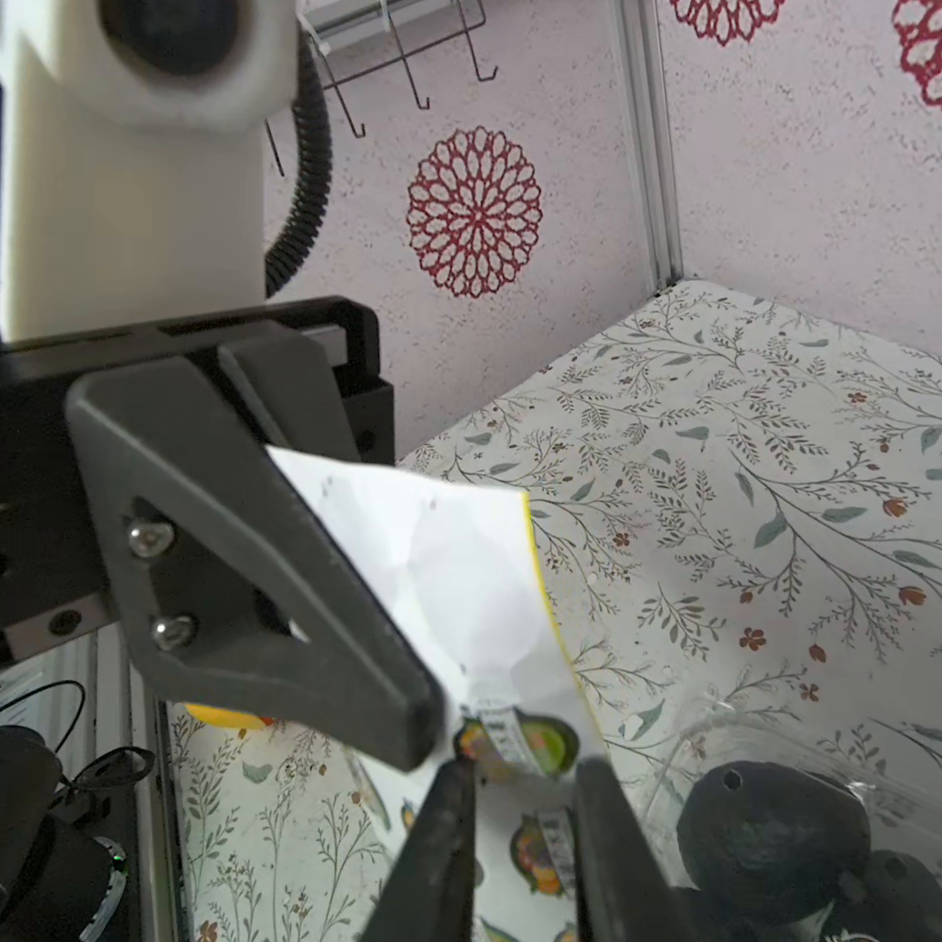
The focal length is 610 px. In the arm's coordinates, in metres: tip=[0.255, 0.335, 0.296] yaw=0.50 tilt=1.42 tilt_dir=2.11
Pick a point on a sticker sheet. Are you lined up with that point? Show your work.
Sticker sheet: at (460, 569)
Where the gripper would land if lowered straight down: (527, 800)
Gap right in the picture ≈ 0.003 m
Gap up in the picture ≈ 0.006 m
Picture right, in the arm's axes = (cos(yaw), sin(yaw)) = (cos(0.50), sin(0.50)) = (0.878, 0.479)
Picture up, in the arm's axes = (-sin(yaw), cos(yaw)) = (-0.479, 0.878)
Move = gap right · picture right + gap up · picture up = 0.003 · (0.878, 0.479) + 0.006 · (-0.479, 0.878) = (0.000, 0.007) m
Target = tip + move = (0.255, 0.335) + (0.000, 0.007) = (0.255, 0.342) m
Length of the move = √(0.000² + 0.007²) = 0.007 m
Lined up (within 0.02 m)? 0.007 < 0.02, so yes
